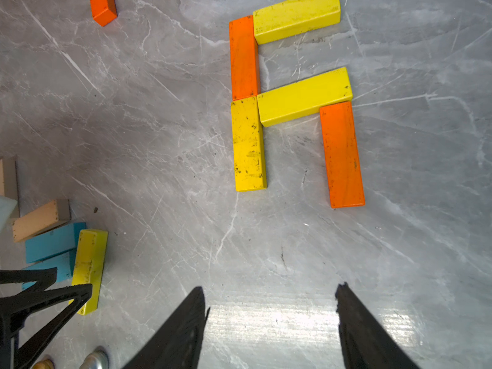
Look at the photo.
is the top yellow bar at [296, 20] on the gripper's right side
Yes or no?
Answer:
yes
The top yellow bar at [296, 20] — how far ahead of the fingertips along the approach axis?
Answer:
roughly 19.7 cm
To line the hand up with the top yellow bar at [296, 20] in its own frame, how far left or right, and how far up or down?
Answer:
2.3 cm to the right / 13.0 cm up
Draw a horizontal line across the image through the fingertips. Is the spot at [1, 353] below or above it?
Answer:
below
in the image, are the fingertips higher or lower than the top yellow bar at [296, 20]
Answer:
lower
